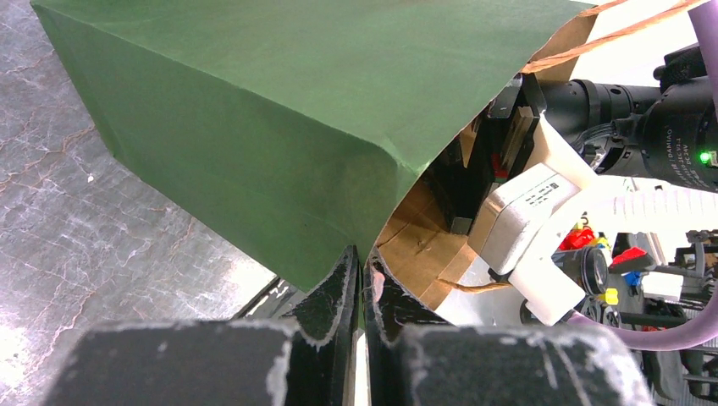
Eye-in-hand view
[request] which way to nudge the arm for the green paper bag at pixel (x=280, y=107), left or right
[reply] left
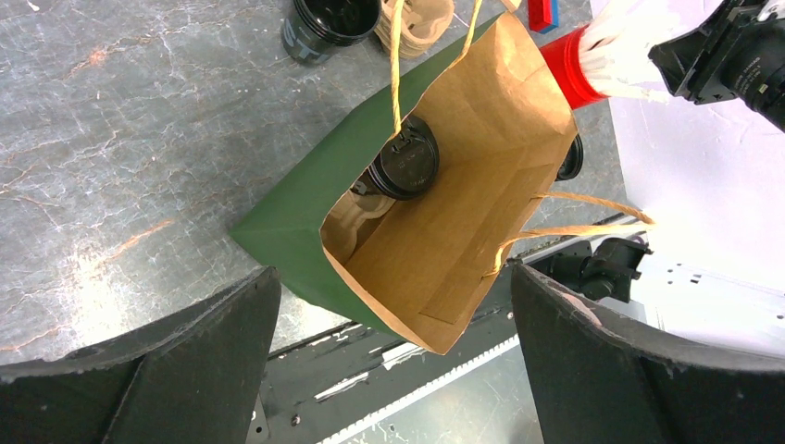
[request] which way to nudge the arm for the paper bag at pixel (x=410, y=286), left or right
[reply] right
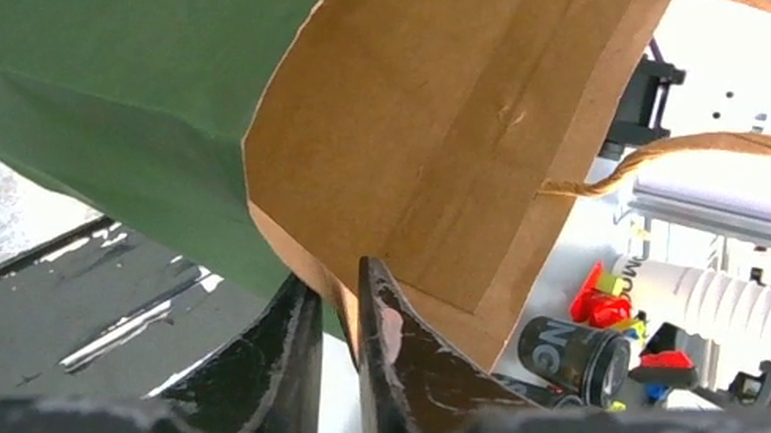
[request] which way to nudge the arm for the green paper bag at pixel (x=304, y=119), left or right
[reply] left
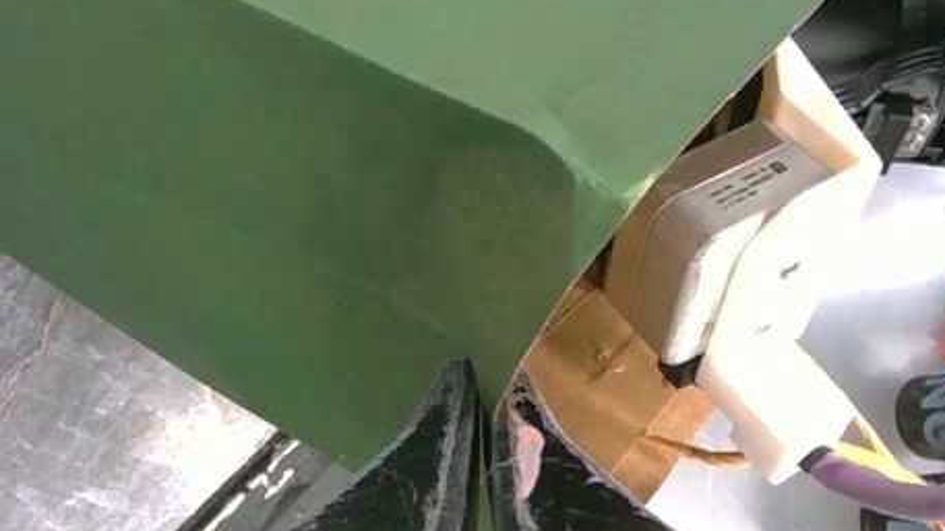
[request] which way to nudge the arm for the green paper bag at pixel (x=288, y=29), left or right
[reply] left
